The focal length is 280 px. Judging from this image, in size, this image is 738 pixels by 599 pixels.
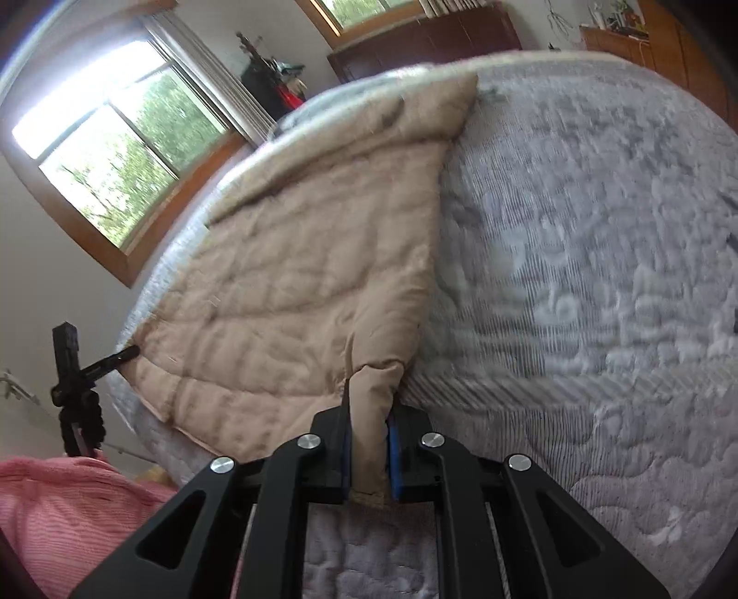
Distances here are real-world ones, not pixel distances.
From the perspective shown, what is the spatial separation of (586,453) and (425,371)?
96 mm

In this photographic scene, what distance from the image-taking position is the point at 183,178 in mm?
1474

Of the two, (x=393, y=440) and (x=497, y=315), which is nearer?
(x=393, y=440)

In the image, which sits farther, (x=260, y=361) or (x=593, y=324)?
(x=260, y=361)

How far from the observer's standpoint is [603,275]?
0.384ft

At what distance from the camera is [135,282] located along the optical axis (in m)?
1.207

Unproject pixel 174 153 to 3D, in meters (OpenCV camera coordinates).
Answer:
(-1.415, -1.166, 1.430)

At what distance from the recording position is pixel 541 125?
20.3cm

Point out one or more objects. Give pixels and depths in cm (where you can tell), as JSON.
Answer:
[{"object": "pink garment", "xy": [60, 521]}, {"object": "bed cover", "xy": [577, 286], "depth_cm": 12.4}, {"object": "black stand", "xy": [74, 383]}]

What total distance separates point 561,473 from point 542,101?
0.389 meters

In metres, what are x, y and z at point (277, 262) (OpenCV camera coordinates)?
(-0.088, -0.049, 0.258)

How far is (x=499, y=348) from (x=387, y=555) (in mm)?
122

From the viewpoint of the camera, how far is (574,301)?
12.1 centimetres

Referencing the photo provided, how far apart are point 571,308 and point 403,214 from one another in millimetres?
143

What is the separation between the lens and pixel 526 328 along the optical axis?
13.0 cm

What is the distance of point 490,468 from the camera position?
69 mm

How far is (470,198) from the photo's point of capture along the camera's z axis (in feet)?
0.646
